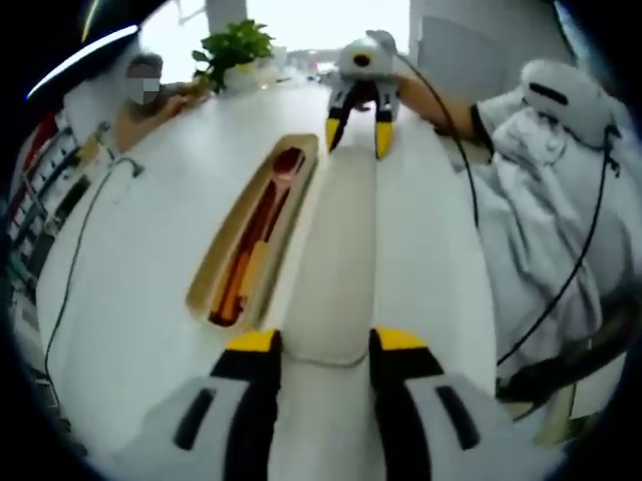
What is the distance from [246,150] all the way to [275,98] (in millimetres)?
340

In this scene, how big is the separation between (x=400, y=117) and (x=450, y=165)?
0.587ft

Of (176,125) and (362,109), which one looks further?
(176,125)

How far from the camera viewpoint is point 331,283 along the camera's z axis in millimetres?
143

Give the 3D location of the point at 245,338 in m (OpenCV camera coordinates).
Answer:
(-0.041, 0.050, 0.092)

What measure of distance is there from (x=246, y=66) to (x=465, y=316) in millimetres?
981

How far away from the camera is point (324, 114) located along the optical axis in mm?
358

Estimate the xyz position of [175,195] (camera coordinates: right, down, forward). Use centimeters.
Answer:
(-21.1, -6.0, 23.3)

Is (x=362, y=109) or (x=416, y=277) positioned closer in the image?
(x=416, y=277)

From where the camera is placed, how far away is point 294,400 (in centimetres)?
9.8

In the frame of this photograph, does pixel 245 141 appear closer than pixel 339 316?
No

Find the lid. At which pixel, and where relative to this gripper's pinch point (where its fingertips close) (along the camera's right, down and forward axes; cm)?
(336, 251), offset (1.0, -4.1, 3.7)

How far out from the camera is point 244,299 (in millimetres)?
136

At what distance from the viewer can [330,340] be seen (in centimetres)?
11.7

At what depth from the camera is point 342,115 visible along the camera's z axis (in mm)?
250

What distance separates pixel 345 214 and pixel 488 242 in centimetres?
15.1

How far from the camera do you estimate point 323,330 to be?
4.73 inches

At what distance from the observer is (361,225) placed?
0.575 feet
